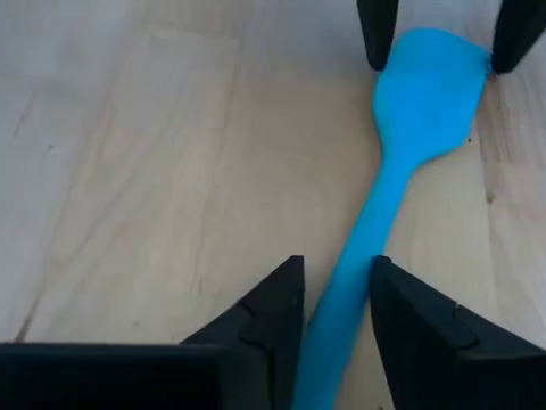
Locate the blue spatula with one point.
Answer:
(405, 125)

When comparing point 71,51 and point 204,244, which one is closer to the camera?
point 204,244

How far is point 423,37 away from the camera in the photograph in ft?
0.451

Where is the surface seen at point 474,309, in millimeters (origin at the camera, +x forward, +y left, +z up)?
(100, -58, -30)

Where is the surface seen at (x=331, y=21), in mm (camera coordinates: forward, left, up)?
(140, -23, 71)

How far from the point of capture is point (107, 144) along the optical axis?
118 mm

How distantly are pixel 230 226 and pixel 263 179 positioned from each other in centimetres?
1.8

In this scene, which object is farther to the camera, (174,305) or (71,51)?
(71,51)

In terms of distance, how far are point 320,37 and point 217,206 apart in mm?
76

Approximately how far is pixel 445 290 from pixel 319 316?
38mm

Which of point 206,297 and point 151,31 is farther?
point 151,31

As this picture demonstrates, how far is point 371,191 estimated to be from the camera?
0.111 meters

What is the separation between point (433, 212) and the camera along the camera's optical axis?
0.112 meters

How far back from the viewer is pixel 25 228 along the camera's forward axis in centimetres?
10.7

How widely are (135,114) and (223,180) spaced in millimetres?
37

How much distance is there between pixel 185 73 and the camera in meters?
0.128

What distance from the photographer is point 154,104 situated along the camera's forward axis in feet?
0.405

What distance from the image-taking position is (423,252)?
0.106 m
